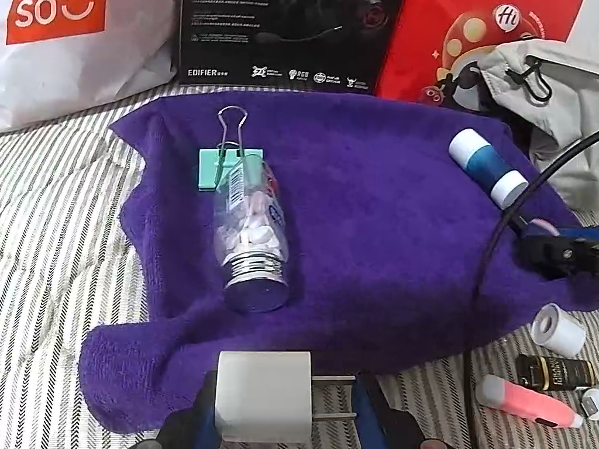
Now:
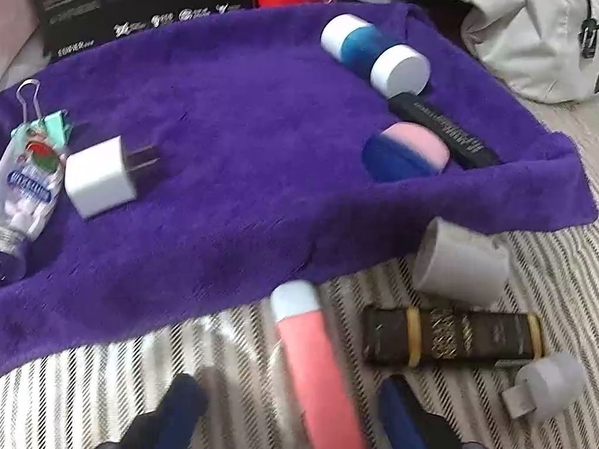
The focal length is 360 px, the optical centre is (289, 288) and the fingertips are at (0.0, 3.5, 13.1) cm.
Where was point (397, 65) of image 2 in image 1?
[514, 187]
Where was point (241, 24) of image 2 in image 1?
[387, 111]
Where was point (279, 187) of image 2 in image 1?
[457, 271]
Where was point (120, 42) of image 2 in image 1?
[288, 94]
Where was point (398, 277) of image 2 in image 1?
[526, 337]
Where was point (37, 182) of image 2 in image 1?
[279, 220]
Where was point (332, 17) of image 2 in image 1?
[460, 129]
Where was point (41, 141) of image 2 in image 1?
[272, 178]
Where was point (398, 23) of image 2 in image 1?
[502, 144]
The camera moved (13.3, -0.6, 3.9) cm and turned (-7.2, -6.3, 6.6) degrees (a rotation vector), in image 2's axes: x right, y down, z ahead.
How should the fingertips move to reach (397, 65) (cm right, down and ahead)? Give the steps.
In image 1: (514, 187)
Lens distortion: too large to triangulate
Depth ≈ 16.8 cm
Right of the camera ≈ 6.1 cm
Down from the camera ≈ -12.6 cm
From the fingertips = (right, down, depth) - fingertips = (6.1, -12.6, 16.8) - (0.0, 3.5, 13.1) = (6.1, -16.1, 3.7) cm
Would closing now pinch that exact spot? no
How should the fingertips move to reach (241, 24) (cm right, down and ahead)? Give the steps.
In image 1: (387, 111)
Lens distortion: too large to triangulate
Depth ≈ 20.9 cm
Right of the camera ≈ -3.6 cm
Down from the camera ≈ -19.3 cm
From the fingertips = (right, down, depth) - fingertips = (-3.6, -19.3, 20.9) - (0.0, 3.5, 13.1) = (-3.6, -22.8, 7.8) cm
Would closing now pinch that exact spot? no
